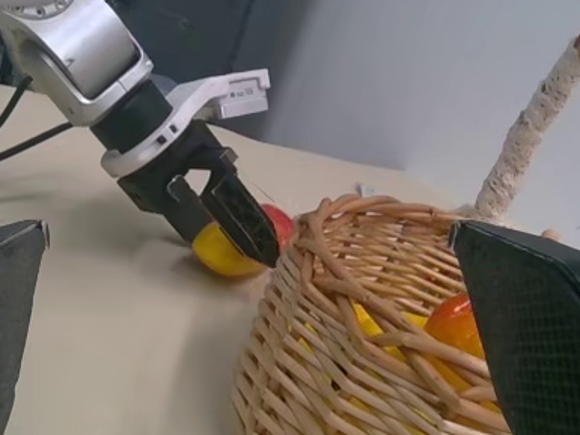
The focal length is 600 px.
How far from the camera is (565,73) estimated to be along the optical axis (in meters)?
0.288

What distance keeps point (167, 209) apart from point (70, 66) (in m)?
0.098

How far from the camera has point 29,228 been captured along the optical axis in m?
0.089

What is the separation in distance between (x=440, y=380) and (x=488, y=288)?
0.284 feet

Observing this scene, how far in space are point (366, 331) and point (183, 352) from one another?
0.142 meters

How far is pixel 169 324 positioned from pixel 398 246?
0.133 metres

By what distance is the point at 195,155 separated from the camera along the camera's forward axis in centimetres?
33.1

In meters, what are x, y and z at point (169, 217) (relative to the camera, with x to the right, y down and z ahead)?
(-0.071, 0.000, 0.346)

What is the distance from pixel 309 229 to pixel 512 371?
0.494 feet

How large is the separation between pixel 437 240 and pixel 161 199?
15.8 cm

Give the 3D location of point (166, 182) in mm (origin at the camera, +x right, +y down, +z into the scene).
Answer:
(-71, -20, 334)

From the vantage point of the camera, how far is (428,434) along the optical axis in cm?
17.6

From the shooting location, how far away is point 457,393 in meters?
0.170

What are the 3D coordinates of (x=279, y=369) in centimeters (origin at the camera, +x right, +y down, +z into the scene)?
(-0.4, 5.5, 21.9)

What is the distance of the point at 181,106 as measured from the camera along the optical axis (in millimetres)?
326

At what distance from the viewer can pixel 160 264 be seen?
0.378 meters

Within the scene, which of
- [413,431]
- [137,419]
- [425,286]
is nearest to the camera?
[413,431]

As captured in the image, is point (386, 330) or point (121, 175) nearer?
point (386, 330)

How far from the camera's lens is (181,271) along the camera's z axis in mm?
380

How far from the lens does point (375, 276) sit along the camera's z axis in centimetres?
33.7

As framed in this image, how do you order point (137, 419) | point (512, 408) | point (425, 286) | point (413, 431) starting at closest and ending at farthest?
point (512, 408) → point (413, 431) → point (137, 419) → point (425, 286)

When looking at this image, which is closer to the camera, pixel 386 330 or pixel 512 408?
pixel 512 408

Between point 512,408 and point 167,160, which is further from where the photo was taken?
point 167,160
